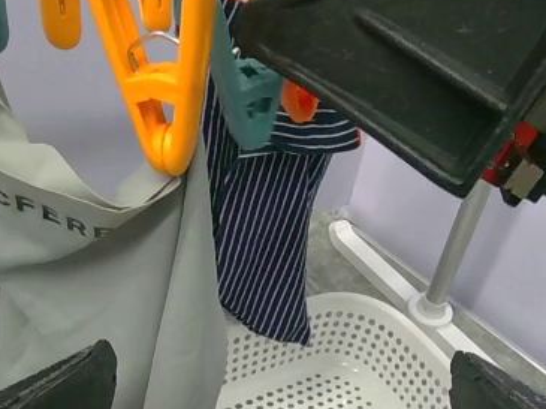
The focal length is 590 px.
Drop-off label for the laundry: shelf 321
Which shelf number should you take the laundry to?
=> The laundry should go to shelf 321.
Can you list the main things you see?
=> Grey cloth, striped cloth, orange and teal clips, white basket, white stand
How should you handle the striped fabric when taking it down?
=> Grip it gently and release its clip first
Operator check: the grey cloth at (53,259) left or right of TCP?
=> Relative to the gripper, the grey cloth at (53,259) is on the left.
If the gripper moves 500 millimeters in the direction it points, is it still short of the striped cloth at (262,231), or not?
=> Nope
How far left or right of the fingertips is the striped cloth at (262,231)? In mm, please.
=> Centering the tool tip on the striped cloth at (262,231) calls for a sideways translation of 28 millimeters left.
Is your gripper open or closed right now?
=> My gripper is open, with its fingers spread wide apart.
